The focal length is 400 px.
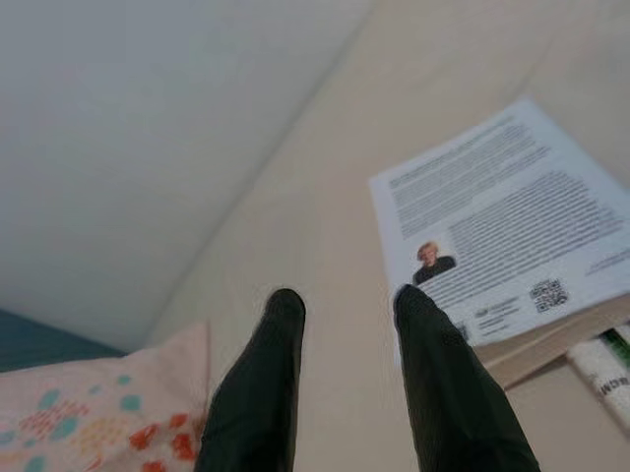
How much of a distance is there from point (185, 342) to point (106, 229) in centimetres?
36.8

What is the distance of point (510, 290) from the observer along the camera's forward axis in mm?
214

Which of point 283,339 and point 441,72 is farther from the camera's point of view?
point 441,72

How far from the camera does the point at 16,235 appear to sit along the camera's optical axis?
832 millimetres

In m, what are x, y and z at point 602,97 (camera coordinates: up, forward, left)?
(0.091, 0.263, -0.188)

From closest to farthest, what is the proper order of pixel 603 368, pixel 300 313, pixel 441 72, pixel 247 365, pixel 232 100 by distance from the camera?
pixel 247 365 → pixel 300 313 → pixel 603 368 → pixel 441 72 → pixel 232 100

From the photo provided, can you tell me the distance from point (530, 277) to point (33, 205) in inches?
36.76

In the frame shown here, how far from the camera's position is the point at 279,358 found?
0.07 meters

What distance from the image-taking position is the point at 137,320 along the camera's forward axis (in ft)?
3.11

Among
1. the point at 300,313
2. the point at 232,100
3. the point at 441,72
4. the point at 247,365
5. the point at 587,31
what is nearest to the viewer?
the point at 247,365

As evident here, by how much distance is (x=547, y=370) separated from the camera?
21.0 centimetres

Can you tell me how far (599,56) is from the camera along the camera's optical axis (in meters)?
0.28

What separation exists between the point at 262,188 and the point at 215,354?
347mm

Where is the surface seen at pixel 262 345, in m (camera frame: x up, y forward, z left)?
(-0.021, 0.078, 0.011)

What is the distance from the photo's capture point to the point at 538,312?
195 mm

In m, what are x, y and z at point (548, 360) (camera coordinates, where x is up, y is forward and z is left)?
(-0.064, 0.204, -0.118)

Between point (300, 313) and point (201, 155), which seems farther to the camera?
point (201, 155)

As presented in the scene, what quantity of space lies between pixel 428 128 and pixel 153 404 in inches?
18.66

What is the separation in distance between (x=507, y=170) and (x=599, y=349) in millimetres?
132

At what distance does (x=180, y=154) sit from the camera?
0.85 m

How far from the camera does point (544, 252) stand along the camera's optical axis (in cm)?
21.4

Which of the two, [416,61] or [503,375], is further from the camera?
[416,61]

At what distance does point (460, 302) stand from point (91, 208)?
2.761 feet
